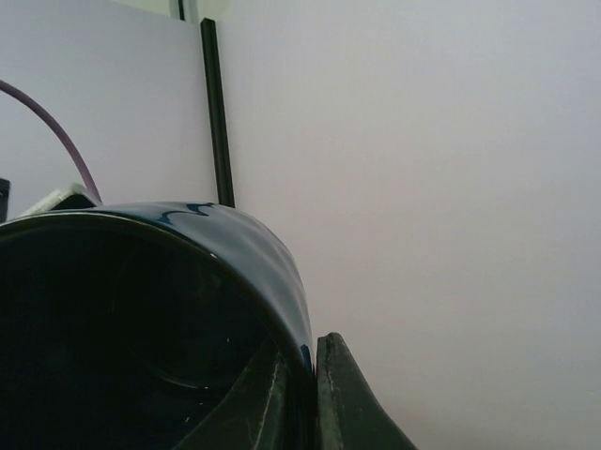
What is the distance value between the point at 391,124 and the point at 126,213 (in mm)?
506

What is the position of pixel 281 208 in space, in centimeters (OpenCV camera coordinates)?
(-3.8, -3.0, 74.7)

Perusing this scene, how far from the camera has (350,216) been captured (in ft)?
1.976

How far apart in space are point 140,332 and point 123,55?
0.811 meters

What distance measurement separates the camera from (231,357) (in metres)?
0.147

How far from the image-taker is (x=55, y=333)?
0.382 ft

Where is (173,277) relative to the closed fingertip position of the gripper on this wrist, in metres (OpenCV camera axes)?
(-0.052, -0.011, 0.050)

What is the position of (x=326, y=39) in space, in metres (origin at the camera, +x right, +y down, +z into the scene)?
(0.044, -0.311, 0.619)

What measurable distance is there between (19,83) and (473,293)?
824mm

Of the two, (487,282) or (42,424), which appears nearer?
(42,424)

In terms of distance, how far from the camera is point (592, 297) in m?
0.362

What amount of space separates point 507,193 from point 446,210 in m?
0.077

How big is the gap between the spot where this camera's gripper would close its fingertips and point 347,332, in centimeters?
55.4

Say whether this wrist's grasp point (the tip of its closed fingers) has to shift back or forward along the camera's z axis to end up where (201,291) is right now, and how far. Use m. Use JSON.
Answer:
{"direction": "forward", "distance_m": 0.050}

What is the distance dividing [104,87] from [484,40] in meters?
0.699

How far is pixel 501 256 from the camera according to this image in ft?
1.394

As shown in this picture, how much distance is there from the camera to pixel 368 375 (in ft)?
1.947

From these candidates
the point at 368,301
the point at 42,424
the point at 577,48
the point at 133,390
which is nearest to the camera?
the point at 42,424

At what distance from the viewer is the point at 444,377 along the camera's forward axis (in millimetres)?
490

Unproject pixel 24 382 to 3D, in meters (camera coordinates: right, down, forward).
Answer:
(-0.081, 0.047, 0.107)

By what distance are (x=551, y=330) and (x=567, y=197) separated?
0.143 meters

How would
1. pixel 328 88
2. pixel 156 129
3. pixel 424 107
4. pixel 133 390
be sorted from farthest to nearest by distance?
pixel 156 129
pixel 328 88
pixel 424 107
pixel 133 390

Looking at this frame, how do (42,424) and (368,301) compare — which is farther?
(368,301)

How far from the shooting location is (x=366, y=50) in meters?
0.557

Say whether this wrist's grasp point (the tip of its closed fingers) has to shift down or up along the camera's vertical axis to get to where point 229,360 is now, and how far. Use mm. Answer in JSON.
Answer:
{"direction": "down", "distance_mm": 23}

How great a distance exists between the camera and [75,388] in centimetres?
11.9
